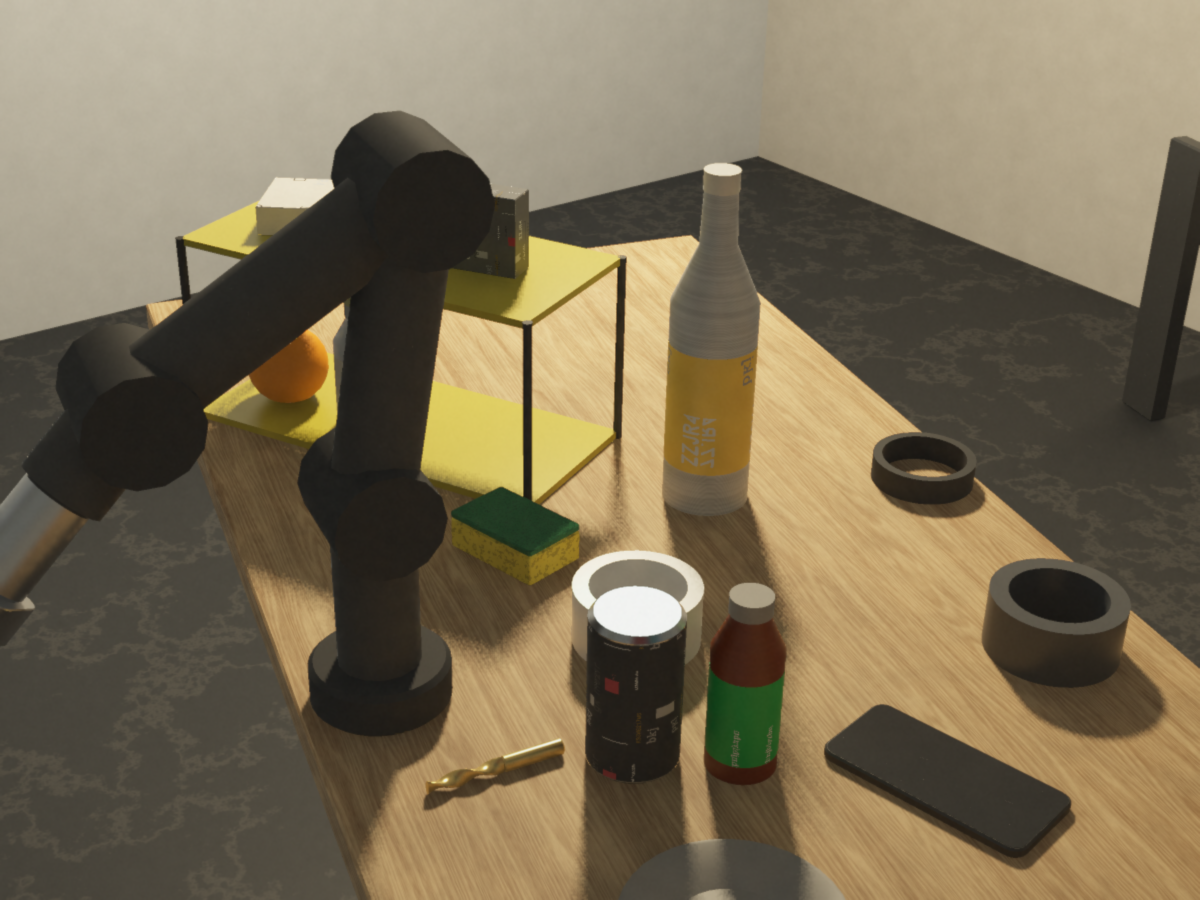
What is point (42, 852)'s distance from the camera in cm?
222.3

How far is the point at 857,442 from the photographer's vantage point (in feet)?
5.206

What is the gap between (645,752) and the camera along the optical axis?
3.701 feet

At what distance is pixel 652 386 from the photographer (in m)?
1.684

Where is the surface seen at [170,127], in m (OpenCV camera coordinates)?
(-0.936, -0.703, 3.667)

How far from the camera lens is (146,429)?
103.7 cm

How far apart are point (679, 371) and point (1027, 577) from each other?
1.080 ft

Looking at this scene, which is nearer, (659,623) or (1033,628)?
(659,623)

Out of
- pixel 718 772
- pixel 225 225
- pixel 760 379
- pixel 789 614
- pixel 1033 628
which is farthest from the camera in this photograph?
pixel 760 379

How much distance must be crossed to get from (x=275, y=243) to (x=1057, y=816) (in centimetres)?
62.9

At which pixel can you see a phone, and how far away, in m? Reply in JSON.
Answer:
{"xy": [949, 780], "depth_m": 1.142}

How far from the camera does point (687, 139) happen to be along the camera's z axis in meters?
4.612

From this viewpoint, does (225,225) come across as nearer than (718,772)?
No

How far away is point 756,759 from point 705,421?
366mm

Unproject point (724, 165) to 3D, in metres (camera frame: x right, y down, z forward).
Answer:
(0.101, -0.230, 1.361)

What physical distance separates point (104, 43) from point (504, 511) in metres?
2.482

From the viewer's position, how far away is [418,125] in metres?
1.051

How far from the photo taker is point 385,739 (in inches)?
46.55
